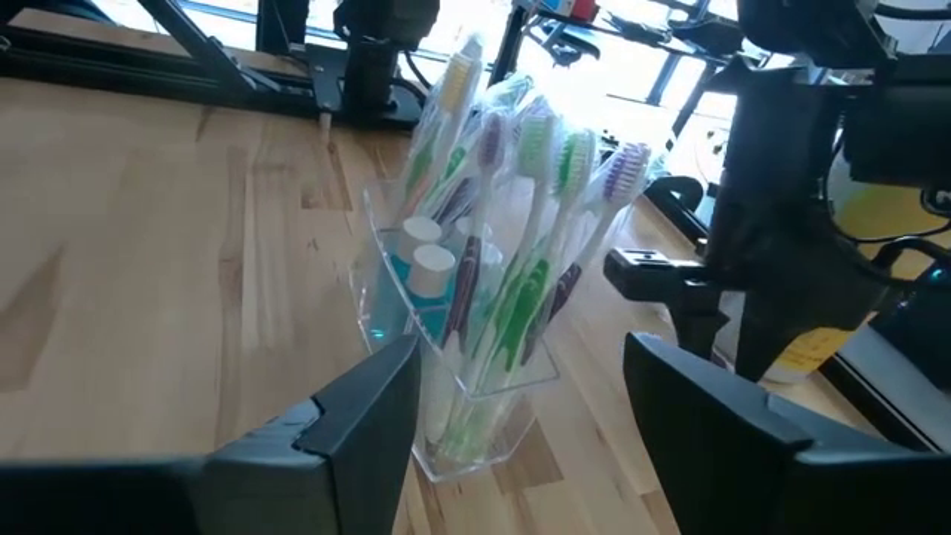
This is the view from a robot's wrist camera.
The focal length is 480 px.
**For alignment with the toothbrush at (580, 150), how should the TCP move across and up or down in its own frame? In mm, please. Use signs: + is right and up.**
32, 29

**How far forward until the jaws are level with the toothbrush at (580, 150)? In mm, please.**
122

